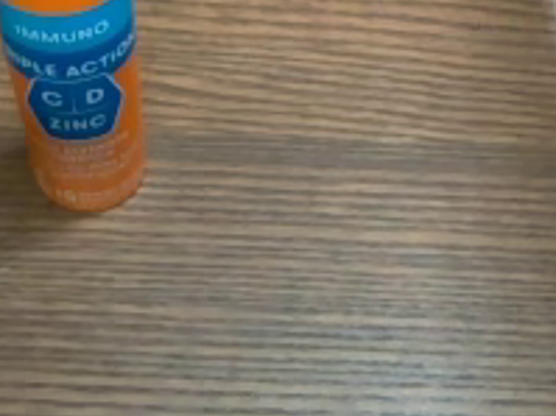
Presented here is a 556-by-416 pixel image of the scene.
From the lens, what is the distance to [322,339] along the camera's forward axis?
0.21 m

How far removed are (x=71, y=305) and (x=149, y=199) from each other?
0.03 m

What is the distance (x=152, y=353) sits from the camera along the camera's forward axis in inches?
8.03

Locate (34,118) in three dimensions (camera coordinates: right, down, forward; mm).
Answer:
(-51, -19, 193)

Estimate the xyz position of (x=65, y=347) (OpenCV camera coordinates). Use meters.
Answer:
(-0.047, 0.031, 0.203)

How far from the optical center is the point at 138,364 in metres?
0.20

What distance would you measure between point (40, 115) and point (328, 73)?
0.291 feet

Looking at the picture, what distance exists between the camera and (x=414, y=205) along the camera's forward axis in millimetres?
229

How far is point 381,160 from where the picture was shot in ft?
0.77

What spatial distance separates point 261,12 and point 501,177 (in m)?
0.08

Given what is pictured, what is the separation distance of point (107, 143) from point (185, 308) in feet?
0.14

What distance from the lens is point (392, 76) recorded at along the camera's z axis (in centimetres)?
25.1

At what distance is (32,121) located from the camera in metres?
0.20

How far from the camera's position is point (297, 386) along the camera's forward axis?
20.2cm

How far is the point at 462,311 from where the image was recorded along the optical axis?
21.5 centimetres

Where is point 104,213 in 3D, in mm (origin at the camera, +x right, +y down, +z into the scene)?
(-42, 1, 222)
